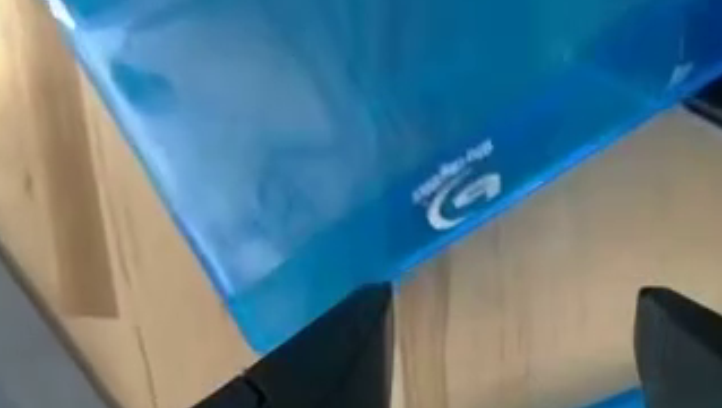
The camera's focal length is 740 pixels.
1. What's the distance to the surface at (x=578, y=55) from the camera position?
0.154 meters.
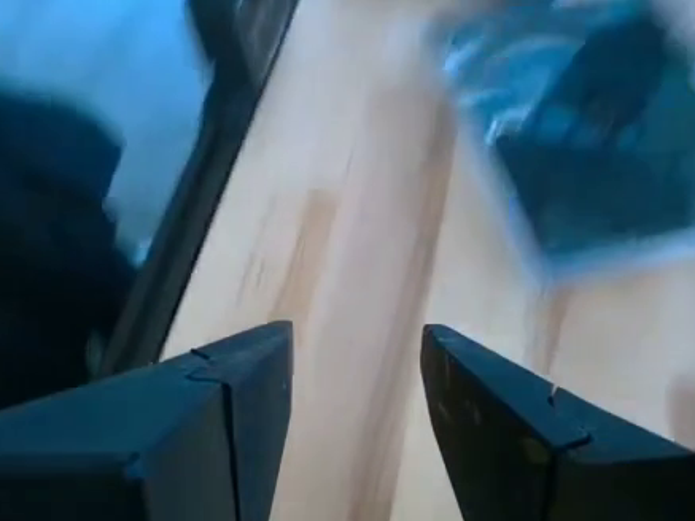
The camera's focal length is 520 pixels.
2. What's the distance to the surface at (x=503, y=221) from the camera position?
0.209 meters.
